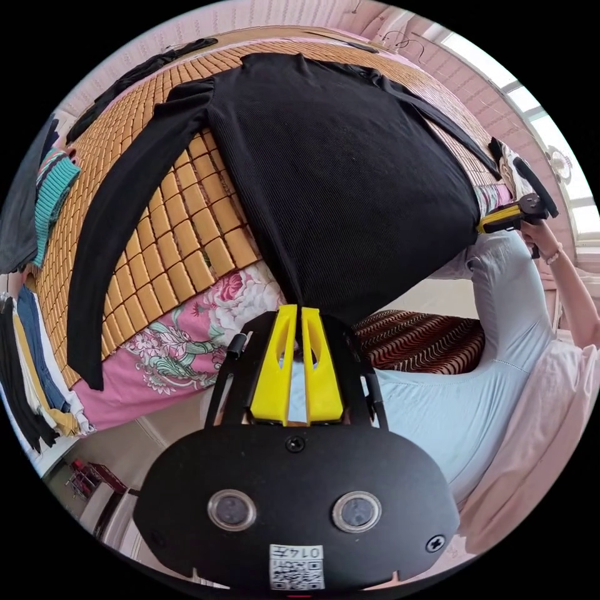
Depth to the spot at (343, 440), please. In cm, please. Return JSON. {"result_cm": 4.6}
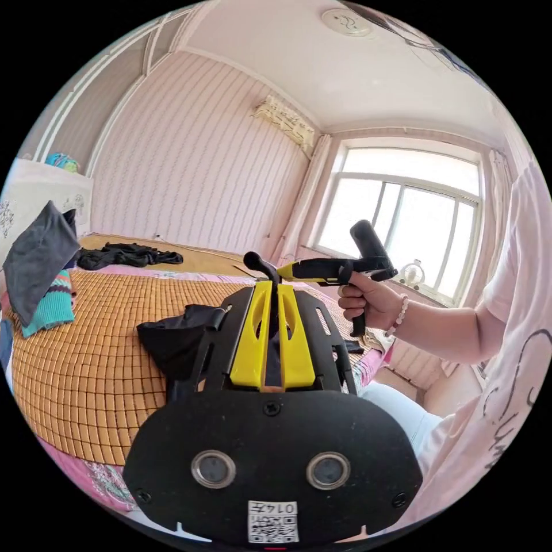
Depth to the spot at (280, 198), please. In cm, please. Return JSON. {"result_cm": 226.5}
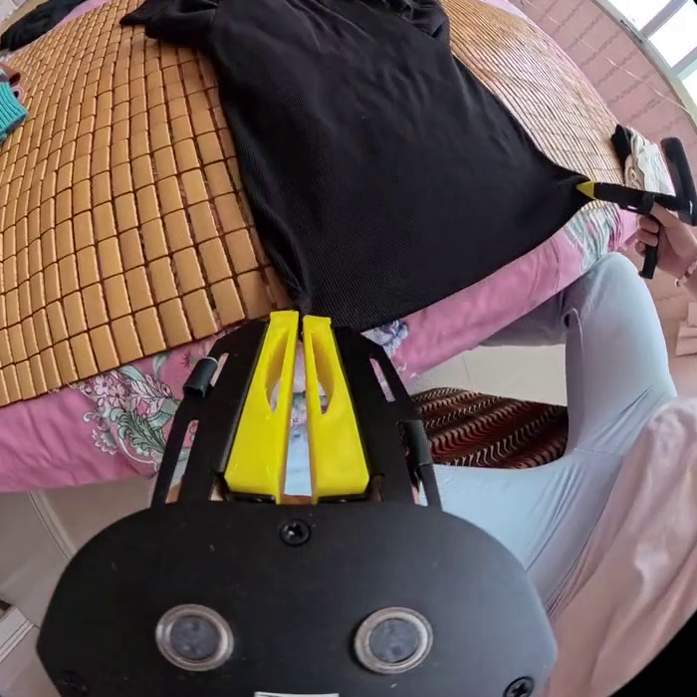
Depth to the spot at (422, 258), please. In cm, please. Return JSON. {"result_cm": 26.3}
